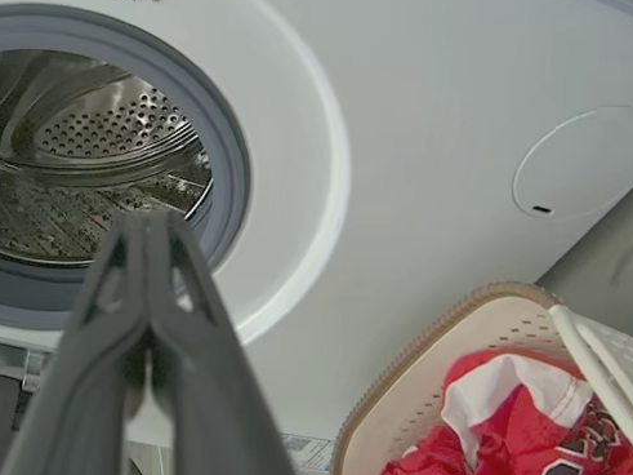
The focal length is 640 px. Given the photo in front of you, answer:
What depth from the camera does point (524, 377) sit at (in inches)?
22.88

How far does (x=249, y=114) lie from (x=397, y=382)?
0.289 meters

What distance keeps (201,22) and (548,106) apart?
0.269m

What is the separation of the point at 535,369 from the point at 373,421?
0.154 meters

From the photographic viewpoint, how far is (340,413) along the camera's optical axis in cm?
76.0

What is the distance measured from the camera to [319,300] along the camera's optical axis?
2.028ft

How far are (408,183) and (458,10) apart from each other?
14.4cm

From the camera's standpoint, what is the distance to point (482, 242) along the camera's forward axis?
0.612 metres

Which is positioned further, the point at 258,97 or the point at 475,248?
the point at 475,248

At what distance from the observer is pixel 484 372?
23.18 inches

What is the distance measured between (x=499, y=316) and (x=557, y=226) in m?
0.111

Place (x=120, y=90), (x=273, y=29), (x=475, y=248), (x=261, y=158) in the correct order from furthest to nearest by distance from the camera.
(x=120, y=90) > (x=475, y=248) > (x=261, y=158) > (x=273, y=29)

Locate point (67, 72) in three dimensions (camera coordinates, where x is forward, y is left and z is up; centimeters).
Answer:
(80.3, 33.5, 22.6)

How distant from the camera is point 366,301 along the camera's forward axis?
2.075 feet

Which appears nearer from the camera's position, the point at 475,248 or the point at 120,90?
the point at 475,248

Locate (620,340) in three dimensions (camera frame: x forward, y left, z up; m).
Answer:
(0.515, -0.206, -0.070)

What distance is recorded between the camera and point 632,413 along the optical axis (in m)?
0.423

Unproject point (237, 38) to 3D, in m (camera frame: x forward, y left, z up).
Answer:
(0.440, 0.054, 0.141)

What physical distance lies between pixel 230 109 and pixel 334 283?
0.201m

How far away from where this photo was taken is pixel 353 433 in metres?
0.648

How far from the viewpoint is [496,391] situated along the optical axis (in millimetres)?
588

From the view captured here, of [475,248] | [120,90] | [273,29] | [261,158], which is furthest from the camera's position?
[120,90]
